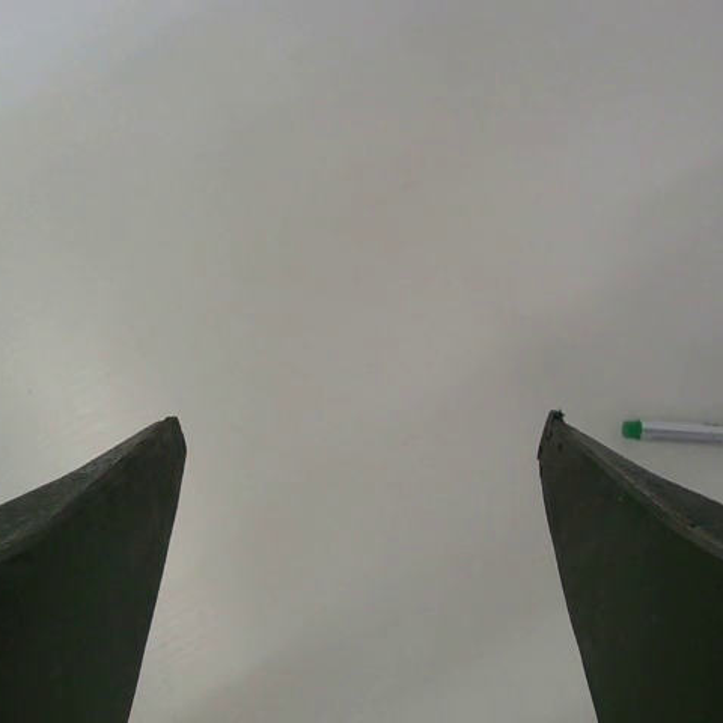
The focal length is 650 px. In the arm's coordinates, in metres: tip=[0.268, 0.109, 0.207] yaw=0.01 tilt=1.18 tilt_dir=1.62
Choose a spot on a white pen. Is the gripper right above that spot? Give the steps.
White pen: pixel (698, 433)
Where the gripper would land: (400, 499)
Error right in the image ≈ 0.151 m
Error up in the image ≈ 0.030 m
Image right, in the arm's axes = (cos(yaw), sin(yaw)) = (cos(0.01), sin(0.01)) = (1.000, 0.010)
Image up, in the arm's axes = (-sin(yaw), cos(yaw)) = (-0.010, 1.000)
Move = error right × image right + error up × image up = 0.151 × (1.000, 0.010) + 0.030 × (-0.010, 1.000) = (0.151, 0.032) m
Target = tip + move = (0.268, 0.109) + (0.151, 0.032) = (0.419, 0.141) m
Length of the move = √(0.151² + 0.032²) = 0.154 m
Lined up (within 0.02 m)? 0.154 ≥ 0.02, so no
